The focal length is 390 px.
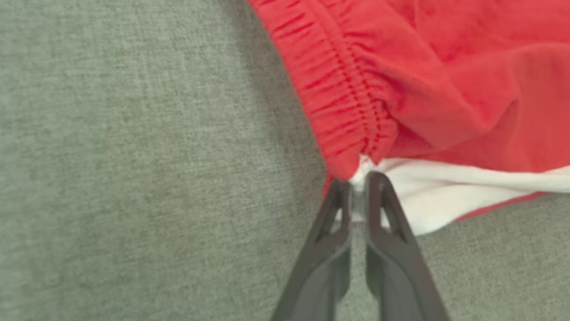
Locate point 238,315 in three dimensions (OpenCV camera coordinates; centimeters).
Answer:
(-1.2, 4.2, 10.9)

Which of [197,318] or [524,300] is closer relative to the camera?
[197,318]

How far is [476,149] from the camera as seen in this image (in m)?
0.125

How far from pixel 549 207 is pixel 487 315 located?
50 mm

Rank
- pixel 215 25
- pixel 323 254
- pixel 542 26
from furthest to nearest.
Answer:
pixel 542 26, pixel 215 25, pixel 323 254

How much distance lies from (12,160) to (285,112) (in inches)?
2.78

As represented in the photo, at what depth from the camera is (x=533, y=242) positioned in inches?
5.27

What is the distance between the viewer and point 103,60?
0.116 m

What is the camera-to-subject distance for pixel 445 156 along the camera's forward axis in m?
0.123

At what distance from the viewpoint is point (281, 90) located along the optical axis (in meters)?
0.123

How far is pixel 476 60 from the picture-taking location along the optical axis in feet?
0.417

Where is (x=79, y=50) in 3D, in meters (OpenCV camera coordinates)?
(-0.056, -0.031, 0.115)

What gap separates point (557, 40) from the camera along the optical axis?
148 millimetres

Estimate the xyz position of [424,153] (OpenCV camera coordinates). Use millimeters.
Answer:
(44, -2, 118)

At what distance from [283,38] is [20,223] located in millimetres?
81

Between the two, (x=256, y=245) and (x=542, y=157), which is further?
(x=542, y=157)

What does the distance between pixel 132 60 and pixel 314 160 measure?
0.059 meters

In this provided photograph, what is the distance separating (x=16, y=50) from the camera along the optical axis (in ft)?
0.370

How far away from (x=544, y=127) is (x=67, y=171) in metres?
0.163

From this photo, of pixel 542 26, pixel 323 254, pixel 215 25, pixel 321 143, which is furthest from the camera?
pixel 542 26

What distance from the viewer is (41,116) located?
0.363 ft

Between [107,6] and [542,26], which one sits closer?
[107,6]

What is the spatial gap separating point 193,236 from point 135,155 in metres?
0.027
